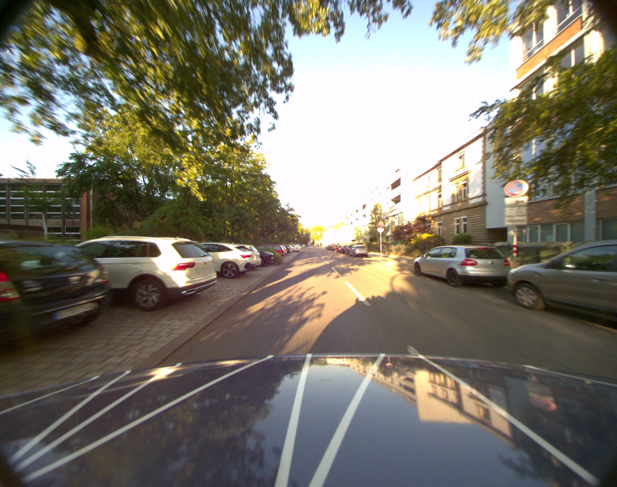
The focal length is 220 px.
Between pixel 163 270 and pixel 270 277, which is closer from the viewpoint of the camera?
pixel 163 270

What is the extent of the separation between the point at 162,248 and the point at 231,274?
4.55 metres

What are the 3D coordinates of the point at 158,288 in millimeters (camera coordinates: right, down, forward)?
(-3200, 898, 4601)

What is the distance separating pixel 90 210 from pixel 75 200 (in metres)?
3.62

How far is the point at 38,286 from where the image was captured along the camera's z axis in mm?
2788

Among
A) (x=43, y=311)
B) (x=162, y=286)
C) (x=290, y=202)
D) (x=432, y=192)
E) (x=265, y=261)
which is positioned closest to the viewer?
(x=43, y=311)

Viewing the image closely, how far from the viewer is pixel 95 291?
12.0 feet

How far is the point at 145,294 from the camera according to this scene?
4.64 metres

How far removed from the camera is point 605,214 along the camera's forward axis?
11164 mm

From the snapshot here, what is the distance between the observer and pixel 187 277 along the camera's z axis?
16.2ft

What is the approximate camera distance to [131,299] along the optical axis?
463 cm

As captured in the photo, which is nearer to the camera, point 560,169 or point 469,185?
point 560,169

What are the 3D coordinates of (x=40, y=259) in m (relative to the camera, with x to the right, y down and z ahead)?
(-3.99, 0.21, 3.21)

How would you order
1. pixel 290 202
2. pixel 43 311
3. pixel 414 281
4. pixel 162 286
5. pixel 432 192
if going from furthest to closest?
pixel 290 202 > pixel 432 192 > pixel 414 281 > pixel 162 286 > pixel 43 311

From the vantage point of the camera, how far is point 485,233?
67.5ft

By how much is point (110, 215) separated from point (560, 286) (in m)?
30.7

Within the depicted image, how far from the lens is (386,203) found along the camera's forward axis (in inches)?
1733

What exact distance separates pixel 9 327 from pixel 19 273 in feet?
2.84

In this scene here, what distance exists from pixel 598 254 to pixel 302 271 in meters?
10.9

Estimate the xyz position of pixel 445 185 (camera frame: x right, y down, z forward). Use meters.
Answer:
(16.70, -7.46, 26.70)

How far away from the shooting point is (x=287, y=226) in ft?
138

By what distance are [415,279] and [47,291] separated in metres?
10.7

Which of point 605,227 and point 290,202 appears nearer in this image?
point 605,227
